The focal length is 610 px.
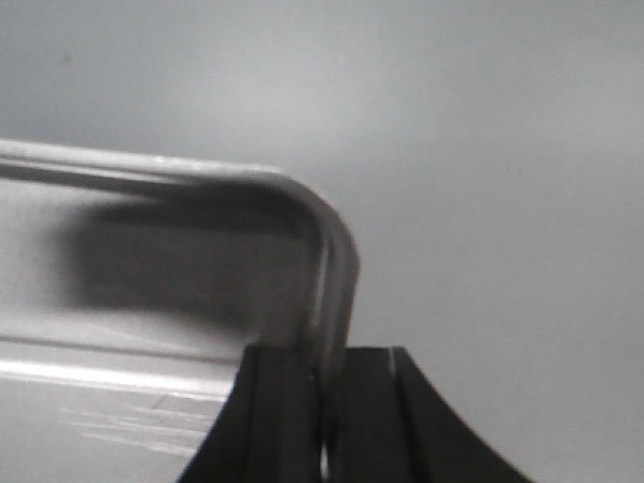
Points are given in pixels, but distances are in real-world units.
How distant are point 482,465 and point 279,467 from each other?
2.7 cm

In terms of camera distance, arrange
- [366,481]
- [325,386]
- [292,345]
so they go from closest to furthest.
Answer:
[366,481] < [325,386] < [292,345]

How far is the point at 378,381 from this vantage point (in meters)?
0.104

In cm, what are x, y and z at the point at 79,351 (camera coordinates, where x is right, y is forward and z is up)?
(-5.8, 14.9, -2.7)

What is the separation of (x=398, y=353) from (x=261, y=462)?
0.123 ft

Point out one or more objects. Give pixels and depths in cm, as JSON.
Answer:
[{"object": "tray", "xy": [106, 295], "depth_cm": 14.1}]

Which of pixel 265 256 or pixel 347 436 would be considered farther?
pixel 265 256

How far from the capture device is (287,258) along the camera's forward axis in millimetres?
134

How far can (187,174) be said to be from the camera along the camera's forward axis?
0.127m

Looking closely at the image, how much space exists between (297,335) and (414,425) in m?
0.047

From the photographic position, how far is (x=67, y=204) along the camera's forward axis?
13.4cm

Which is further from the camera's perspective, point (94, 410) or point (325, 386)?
point (94, 410)

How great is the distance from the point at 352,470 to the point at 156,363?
7.9 centimetres

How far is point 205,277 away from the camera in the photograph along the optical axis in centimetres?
13.8

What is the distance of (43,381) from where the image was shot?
0.152 m

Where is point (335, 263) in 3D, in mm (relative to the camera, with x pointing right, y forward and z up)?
(3, 127, -5)

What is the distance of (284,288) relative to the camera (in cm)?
13.5

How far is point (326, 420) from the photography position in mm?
104
